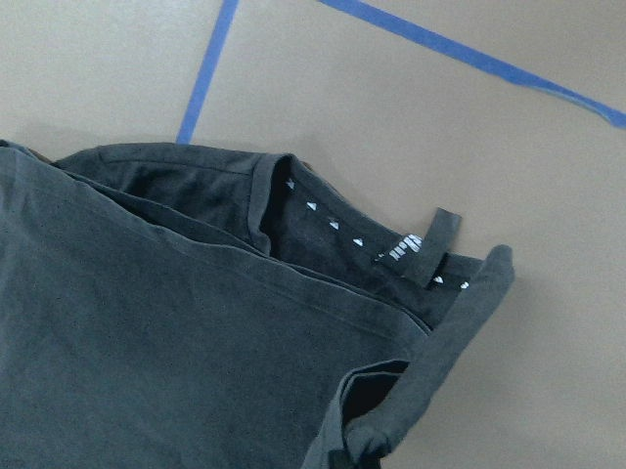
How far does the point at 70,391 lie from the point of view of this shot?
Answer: 344 mm
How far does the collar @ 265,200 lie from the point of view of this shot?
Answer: 306 mm
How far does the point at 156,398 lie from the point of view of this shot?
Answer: 326 mm
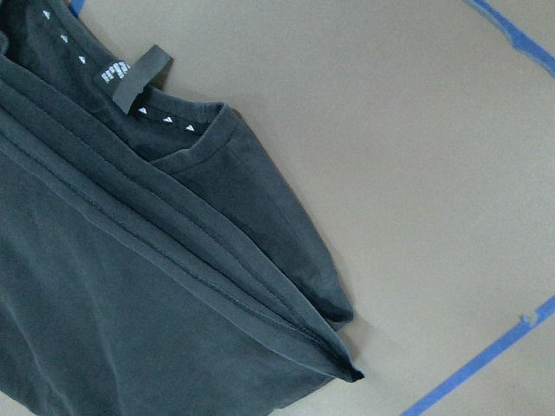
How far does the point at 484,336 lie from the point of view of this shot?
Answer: 300 mm
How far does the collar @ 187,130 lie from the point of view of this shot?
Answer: 296 mm
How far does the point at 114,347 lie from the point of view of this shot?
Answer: 379 mm
